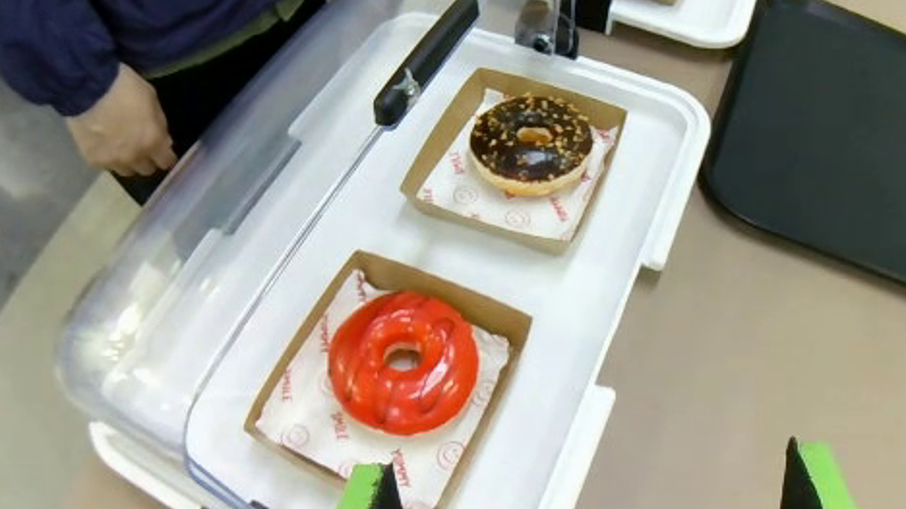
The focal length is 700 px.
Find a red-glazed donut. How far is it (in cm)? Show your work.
Position in the image: (393, 401)
Edges: (330, 363), (477, 363)
Span in the image = 477 - 330 = 147 px
Physical span: about 8.9 cm
Distance from the camera = focal length * physical span / span in the image = 700 * 8.9 / 147 = 42.4 cm
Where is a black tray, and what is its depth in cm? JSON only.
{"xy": [845, 142], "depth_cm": 58.9}
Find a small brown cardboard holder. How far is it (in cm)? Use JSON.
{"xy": [386, 275], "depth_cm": 45.5}
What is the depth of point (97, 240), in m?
1.477
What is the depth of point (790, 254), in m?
0.518
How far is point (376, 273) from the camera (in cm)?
45.7
